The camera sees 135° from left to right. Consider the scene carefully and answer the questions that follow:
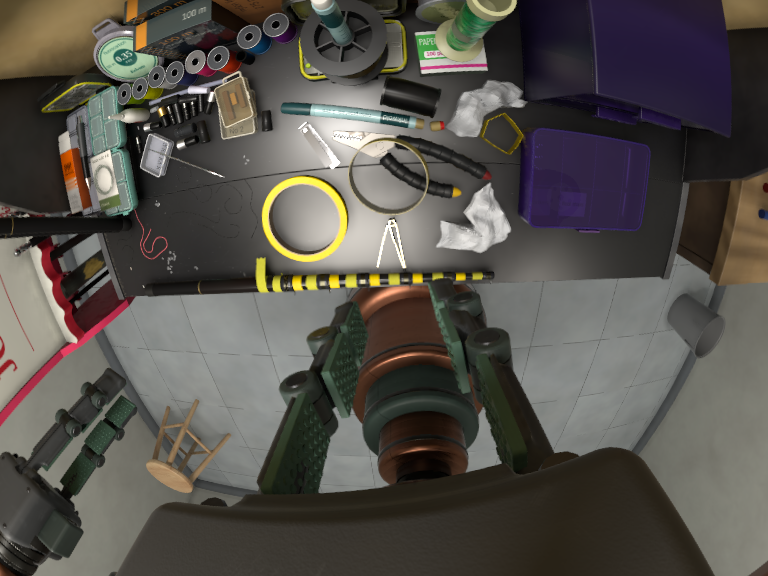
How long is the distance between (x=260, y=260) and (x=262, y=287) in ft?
0.101

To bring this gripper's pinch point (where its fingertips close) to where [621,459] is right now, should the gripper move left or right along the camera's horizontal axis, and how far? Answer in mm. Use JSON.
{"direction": "right", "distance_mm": 26}

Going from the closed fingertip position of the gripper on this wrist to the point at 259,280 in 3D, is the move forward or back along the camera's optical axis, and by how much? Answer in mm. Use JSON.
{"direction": "forward", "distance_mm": 180}

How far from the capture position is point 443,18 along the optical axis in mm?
220

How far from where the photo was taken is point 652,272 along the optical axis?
34.6 cm

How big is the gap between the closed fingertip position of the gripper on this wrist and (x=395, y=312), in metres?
0.779

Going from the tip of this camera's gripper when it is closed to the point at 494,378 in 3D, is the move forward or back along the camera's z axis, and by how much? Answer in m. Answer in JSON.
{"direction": "back", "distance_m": 0.081}

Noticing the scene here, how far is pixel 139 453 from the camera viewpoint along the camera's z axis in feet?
4.969

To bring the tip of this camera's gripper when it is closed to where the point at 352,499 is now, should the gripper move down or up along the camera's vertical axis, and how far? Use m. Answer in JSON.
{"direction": "down", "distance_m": 0.017}

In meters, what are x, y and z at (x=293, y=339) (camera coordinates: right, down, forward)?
(-0.384, 0.218, 1.338)

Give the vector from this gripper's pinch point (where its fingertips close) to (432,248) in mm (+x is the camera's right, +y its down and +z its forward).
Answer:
(45, -62, 177)

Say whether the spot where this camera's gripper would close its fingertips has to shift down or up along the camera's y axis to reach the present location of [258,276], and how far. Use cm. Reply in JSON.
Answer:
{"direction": "up", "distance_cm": 3.3}

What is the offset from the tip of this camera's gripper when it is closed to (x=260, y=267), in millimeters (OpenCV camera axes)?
(-146, -43, 180)

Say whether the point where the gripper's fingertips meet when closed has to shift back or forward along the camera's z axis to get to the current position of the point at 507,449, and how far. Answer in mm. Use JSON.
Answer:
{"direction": "back", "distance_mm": 102}

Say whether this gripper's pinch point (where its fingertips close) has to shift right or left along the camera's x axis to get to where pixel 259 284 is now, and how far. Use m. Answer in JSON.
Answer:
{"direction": "left", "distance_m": 0.147}

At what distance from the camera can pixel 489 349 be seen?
0.101 meters

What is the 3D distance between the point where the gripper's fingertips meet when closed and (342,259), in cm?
20.0

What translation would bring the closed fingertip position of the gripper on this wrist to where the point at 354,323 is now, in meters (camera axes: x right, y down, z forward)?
(-0.023, -0.001, 0.003)
